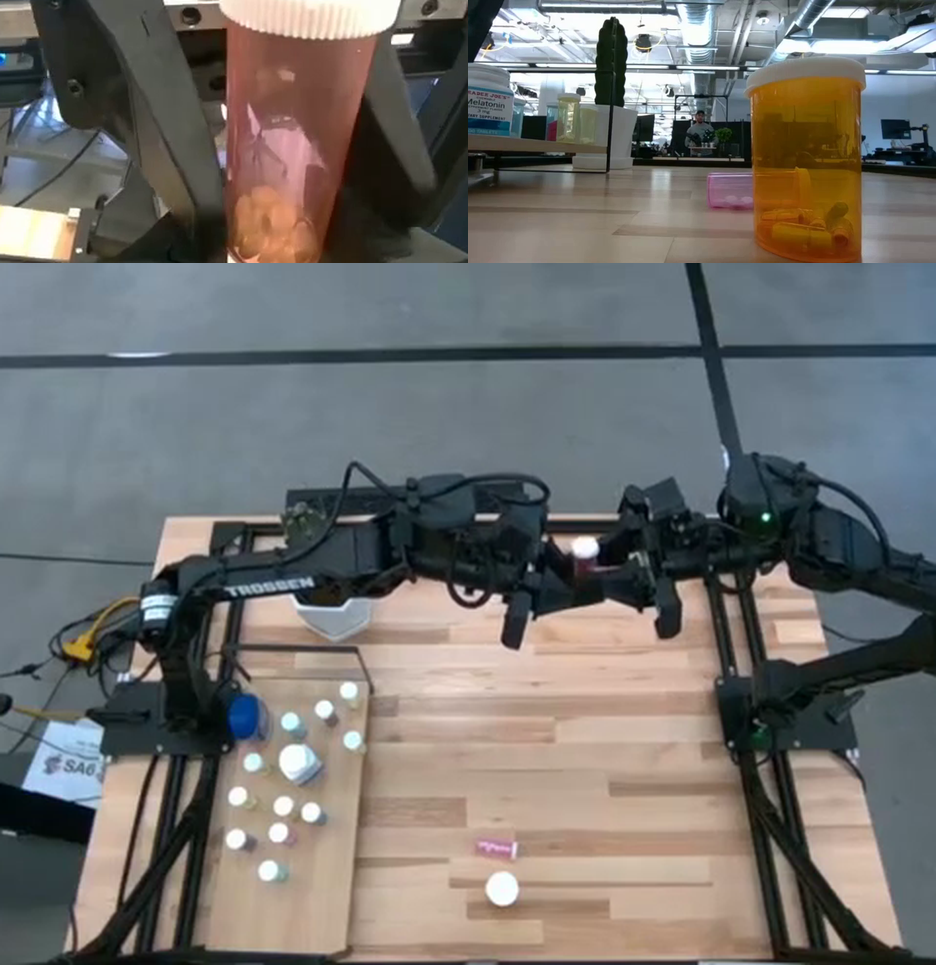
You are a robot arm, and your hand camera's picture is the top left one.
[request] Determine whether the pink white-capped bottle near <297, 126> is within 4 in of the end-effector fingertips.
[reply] yes
